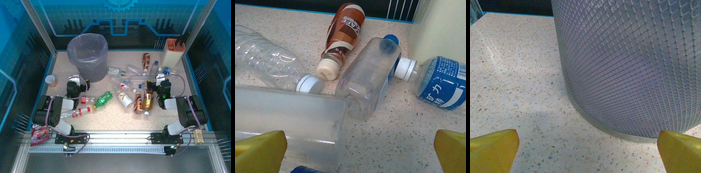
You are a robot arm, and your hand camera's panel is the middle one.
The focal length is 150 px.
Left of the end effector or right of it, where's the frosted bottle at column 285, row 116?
Left!
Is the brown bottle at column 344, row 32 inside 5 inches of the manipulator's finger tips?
no
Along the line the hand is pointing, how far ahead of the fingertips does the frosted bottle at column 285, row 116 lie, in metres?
Approx. 0.034 metres.
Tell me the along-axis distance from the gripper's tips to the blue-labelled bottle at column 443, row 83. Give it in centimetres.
The blue-labelled bottle at column 443, row 83 is 8.8 centimetres ahead.
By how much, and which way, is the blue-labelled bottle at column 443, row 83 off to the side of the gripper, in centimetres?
About 9.8 centimetres right.
